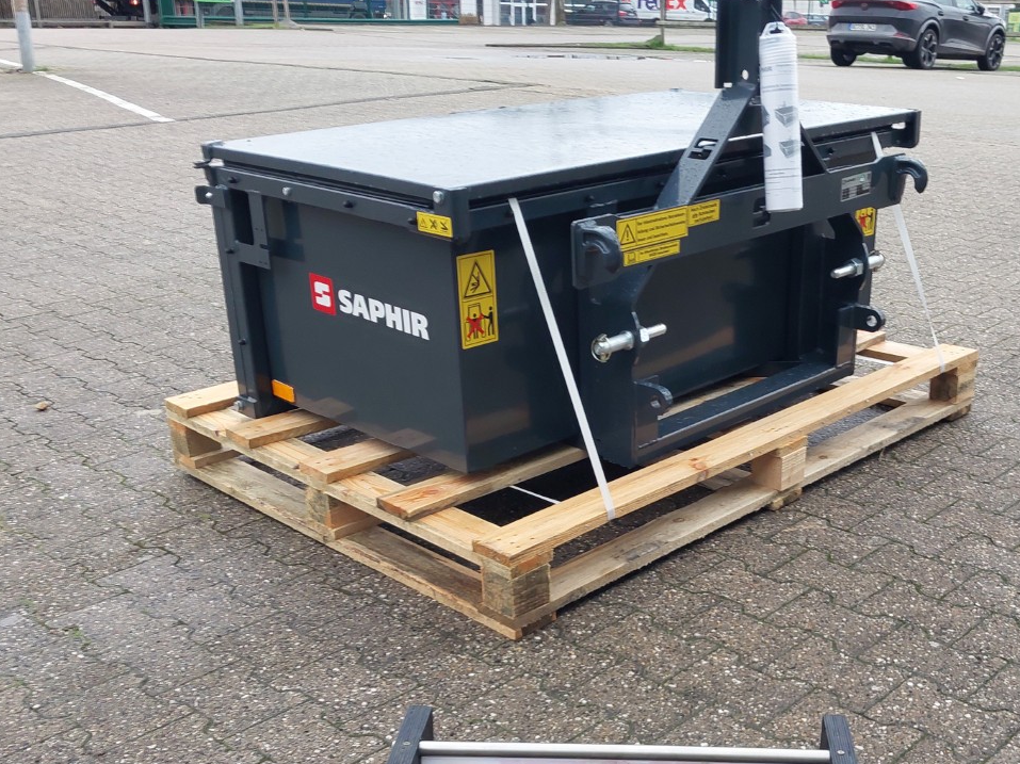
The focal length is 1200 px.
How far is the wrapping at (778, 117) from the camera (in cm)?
240.0
